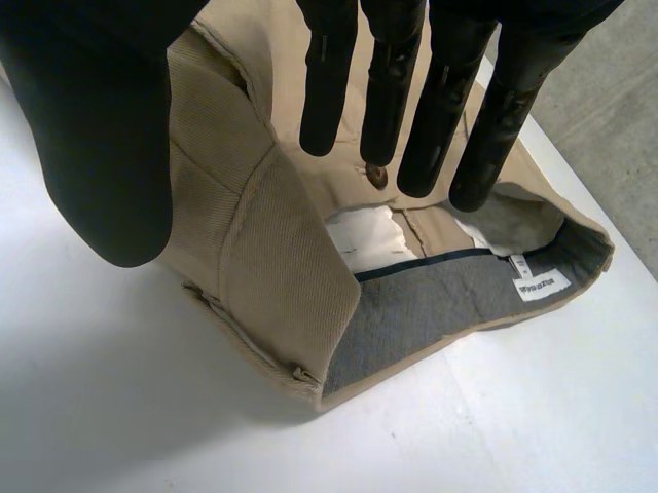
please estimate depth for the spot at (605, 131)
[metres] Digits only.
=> 0.614
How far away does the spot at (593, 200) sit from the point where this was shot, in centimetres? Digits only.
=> 61.3
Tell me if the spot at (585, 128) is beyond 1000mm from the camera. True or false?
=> False.
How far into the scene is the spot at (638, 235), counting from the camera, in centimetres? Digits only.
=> 58.1
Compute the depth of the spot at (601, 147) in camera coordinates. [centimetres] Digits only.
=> 61.6
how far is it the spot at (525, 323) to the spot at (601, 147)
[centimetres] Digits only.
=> 40.2
